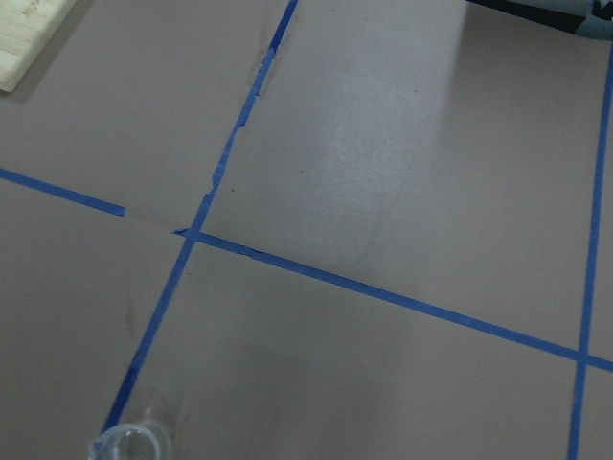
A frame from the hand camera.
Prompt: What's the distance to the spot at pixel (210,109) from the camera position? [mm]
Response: 482 millimeters

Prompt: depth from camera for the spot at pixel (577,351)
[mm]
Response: 434 millimeters

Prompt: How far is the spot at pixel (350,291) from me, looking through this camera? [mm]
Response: 432 millimeters

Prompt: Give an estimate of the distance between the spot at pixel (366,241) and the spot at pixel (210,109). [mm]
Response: 220 millimeters

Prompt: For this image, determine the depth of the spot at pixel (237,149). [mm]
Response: 470 millimeters

